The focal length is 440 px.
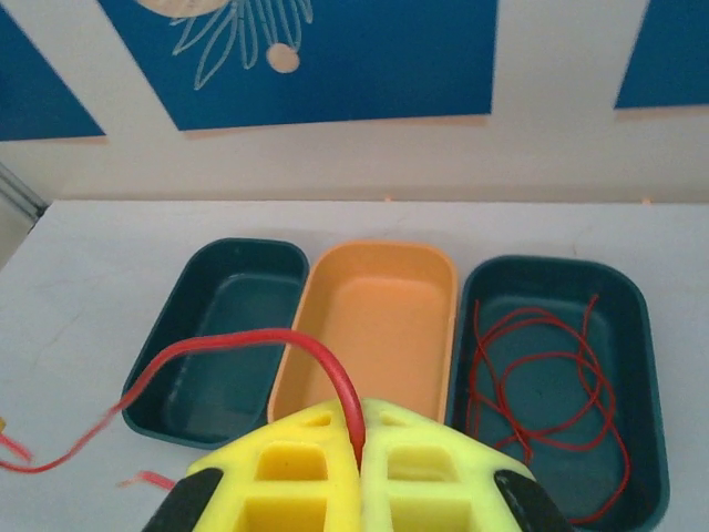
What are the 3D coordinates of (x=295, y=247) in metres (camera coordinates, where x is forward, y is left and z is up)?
(0.516, 0.067, 0.022)

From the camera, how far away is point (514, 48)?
42.5 centimetres

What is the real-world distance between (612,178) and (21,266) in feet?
2.882

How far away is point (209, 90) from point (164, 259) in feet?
0.835

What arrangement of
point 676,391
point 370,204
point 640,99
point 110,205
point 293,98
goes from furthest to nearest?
point 110,205 > point 370,204 > point 293,98 > point 640,99 > point 676,391

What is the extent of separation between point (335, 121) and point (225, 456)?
516 millimetres

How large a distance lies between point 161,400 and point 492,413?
0.361 meters

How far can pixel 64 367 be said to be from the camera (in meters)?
0.565

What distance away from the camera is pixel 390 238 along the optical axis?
22.81 inches

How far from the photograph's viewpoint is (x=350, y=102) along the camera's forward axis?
512 mm

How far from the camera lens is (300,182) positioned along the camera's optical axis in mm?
642

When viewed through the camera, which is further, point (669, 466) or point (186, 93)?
point (186, 93)

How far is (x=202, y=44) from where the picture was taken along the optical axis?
485 millimetres

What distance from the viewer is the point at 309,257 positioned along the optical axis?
0.589m

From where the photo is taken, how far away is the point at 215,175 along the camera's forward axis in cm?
66.2

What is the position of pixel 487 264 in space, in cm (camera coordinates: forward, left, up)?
(45.0, -14.0, 0.2)

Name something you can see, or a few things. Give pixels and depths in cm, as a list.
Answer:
- orange bin [382,253]: 50.5 cm

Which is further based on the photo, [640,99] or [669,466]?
[640,99]
